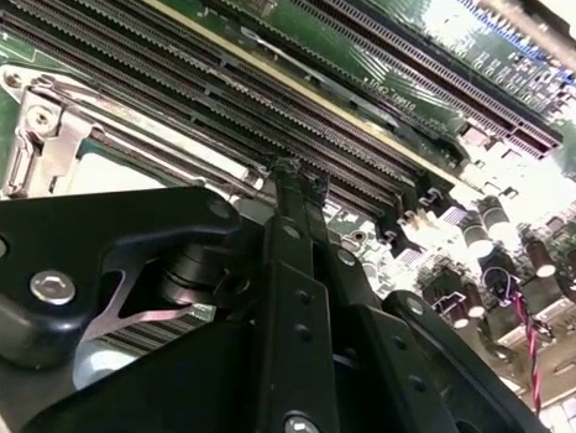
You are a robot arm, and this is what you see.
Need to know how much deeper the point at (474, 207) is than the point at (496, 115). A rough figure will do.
Roughly 30 mm
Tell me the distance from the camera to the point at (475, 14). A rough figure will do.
Roughly 132 mm
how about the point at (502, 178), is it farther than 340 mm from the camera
No
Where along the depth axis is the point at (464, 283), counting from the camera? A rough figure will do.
Roughly 193 mm
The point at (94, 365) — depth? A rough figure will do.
Roughly 221 mm
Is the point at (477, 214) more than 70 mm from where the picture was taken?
Yes
